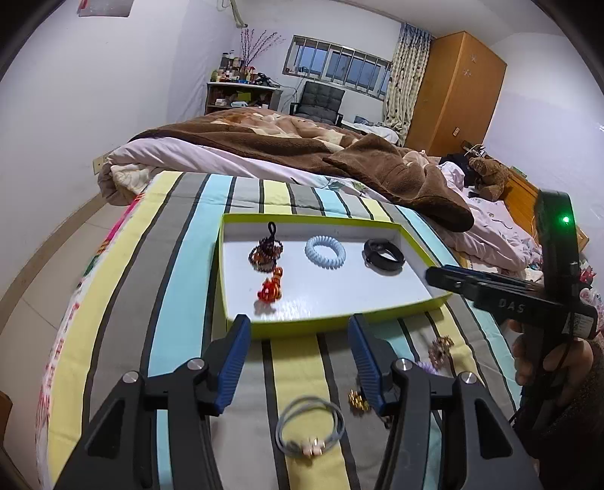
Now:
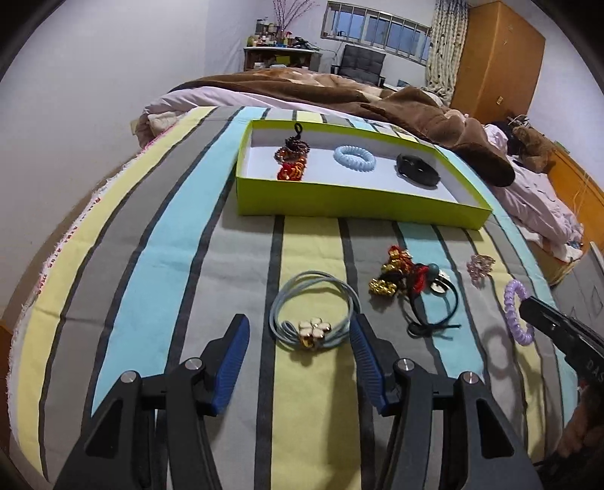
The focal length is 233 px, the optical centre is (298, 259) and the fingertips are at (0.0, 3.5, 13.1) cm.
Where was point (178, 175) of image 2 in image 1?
[156, 285]
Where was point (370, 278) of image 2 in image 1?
[348, 391]
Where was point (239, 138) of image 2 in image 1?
[211, 231]
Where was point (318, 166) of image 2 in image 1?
[292, 268]
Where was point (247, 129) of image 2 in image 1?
[220, 225]
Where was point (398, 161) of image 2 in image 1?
[366, 248]
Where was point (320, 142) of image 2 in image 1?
[291, 233]
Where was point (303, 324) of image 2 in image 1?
[304, 443]
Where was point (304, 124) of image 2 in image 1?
[277, 220]
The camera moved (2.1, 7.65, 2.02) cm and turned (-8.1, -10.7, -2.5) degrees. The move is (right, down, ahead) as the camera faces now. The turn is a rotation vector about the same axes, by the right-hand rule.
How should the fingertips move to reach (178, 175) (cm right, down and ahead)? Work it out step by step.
Same point in image 1: (156, 285)
Lens distortion: too large to triangulate
Depth by eye ≈ 20.6 cm
Right of the camera ≈ -12.4 cm
Down from the camera ≈ -8.7 cm
From the fingertips = (right, down, depth) - fingertips = (-12.4, -8.7, 20.6) - (0.0, 3.5, 13.1) = (-12.4, -12.2, 7.5) cm
Would closing now pinch that exact spot? no
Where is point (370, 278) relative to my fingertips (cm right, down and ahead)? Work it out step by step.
Same point in image 1: (348, 391)
Lens distortion: too large to triangulate
Depth by eye ≈ 15.6 cm
Right of the camera ≈ 5.0 cm
Down from the camera ≈ 1.3 cm
From the fingertips = (right, down, depth) - fingertips = (5.0, 1.3, 15.6) - (0.0, 3.5, 13.1) = (5.0, -2.2, 2.5) cm
Would closing now pinch that exact spot? no
